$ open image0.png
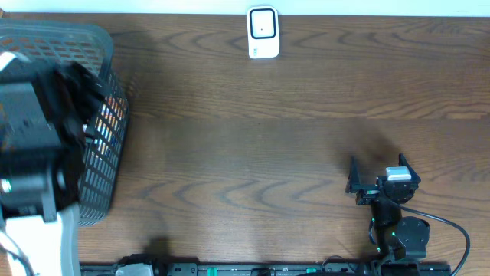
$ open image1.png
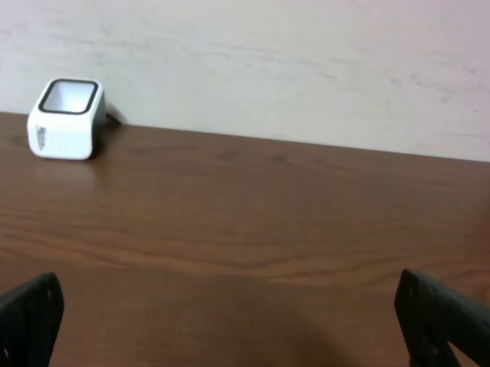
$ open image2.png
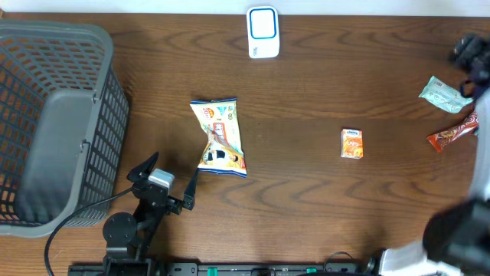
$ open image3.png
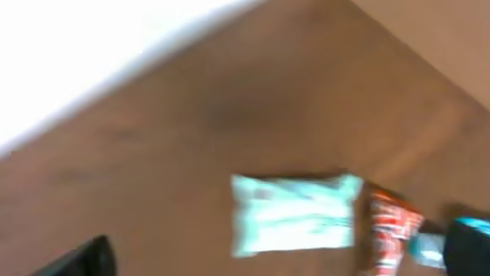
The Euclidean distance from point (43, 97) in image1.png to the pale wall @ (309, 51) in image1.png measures 41.3 cm.
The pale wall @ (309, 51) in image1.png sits 53.9 cm from the camera.
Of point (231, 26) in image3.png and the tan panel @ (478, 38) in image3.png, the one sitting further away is point (231, 26) in image3.png.
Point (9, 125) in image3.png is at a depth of 38.6 cm.
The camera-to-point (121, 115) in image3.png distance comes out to 43.2 cm.
